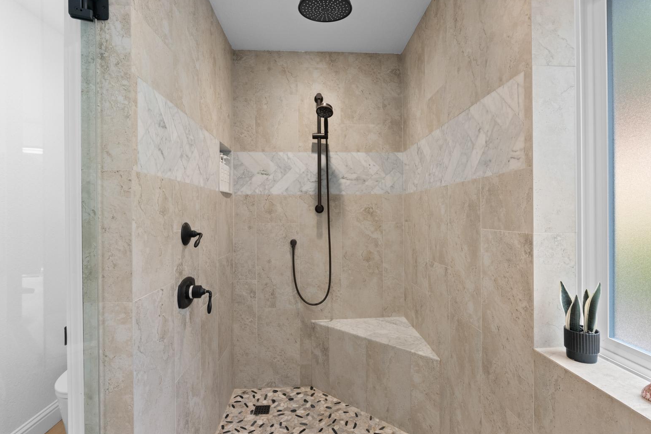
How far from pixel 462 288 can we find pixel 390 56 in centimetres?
190

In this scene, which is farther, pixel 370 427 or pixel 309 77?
pixel 309 77

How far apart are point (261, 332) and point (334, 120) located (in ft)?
5.62

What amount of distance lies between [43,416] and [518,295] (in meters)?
1.49

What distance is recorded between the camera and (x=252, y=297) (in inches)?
100

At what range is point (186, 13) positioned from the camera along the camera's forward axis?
1.59 m

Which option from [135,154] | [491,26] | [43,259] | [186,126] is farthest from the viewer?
[186,126]

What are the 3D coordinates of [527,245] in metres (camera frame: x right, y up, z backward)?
(0.68, -0.10, -1.13)

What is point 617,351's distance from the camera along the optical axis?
1009mm

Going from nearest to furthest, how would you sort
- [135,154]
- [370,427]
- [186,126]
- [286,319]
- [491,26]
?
[135,154] < [491,26] < [186,126] < [370,427] < [286,319]

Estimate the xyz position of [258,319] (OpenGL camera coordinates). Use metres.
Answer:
(-0.51, -0.78, -2.55)

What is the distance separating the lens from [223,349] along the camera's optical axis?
7.25 ft

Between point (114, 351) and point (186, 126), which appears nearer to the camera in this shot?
point (114, 351)

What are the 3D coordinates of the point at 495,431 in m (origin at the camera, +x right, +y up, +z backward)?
(0.67, -0.85, -1.32)

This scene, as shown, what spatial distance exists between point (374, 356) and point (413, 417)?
1.31 ft

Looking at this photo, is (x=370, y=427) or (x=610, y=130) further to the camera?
(x=370, y=427)

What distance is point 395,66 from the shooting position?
2622 mm

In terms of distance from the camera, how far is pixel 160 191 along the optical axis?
1281 millimetres

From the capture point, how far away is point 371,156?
261 cm

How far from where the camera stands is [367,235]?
2.60 meters

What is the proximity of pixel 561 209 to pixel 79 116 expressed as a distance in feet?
5.12

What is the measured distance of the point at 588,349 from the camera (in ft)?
3.26

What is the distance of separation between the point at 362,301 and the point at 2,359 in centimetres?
210
